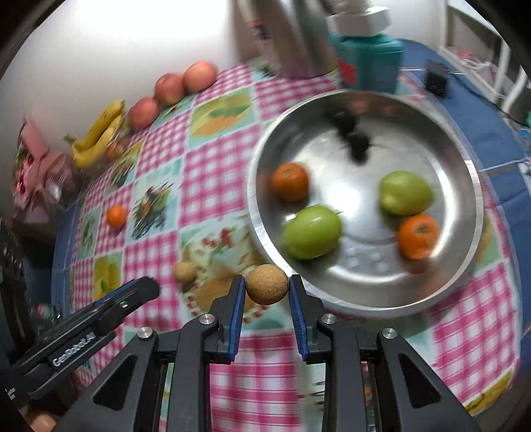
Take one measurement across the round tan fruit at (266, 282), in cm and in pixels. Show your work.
Actual size ≈ 2.4 cm
Edges: (264, 264), (270, 304)
Apparent size = √((270 - 264)² + (304 - 264)²) = 40 px
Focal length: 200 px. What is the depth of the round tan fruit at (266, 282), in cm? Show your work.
Depth = focal length × actual size / apparent size = 200 × 2.4 / 40 = 12.0 cm
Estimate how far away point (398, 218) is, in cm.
15.9
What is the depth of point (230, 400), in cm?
14.3
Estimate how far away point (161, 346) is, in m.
0.06
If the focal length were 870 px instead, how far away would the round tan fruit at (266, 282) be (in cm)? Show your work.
Depth = focal length × actual size / apparent size = 870 × 2.4 / 40 = 52.2 cm
